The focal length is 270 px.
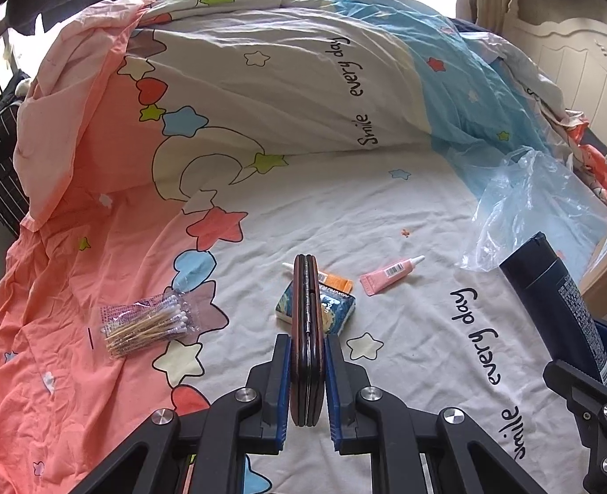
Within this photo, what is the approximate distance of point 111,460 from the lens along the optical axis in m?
0.041

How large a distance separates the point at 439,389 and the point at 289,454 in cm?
14.5

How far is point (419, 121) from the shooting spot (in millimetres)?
399

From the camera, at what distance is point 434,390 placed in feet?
0.661

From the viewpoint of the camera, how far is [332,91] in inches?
13.94

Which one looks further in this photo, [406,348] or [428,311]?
[428,311]

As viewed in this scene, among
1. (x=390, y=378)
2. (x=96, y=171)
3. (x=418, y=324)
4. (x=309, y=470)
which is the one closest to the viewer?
(x=309, y=470)

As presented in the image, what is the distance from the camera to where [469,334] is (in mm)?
234

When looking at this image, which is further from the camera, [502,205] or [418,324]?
[502,205]

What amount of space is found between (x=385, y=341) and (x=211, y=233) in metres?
0.244

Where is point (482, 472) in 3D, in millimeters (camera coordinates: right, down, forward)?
(49, 59, 42)

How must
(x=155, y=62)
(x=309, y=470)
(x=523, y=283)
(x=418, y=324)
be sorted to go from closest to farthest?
(x=523, y=283), (x=309, y=470), (x=418, y=324), (x=155, y=62)

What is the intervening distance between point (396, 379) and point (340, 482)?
105mm

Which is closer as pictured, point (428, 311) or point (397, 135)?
point (428, 311)

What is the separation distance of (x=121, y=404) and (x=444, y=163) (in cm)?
58.0

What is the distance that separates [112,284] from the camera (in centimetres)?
27.8

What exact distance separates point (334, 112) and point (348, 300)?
0.927 feet

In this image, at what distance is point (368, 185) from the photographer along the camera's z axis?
1.250ft

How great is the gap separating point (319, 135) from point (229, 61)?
0.593 ft

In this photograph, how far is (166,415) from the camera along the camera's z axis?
62 millimetres

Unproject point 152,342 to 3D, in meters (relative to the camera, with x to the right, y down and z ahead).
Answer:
(-0.156, 0.095, 0.237)

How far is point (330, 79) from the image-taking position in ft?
1.137

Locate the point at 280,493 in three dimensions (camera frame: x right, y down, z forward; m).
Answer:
(-0.020, 0.199, 0.154)
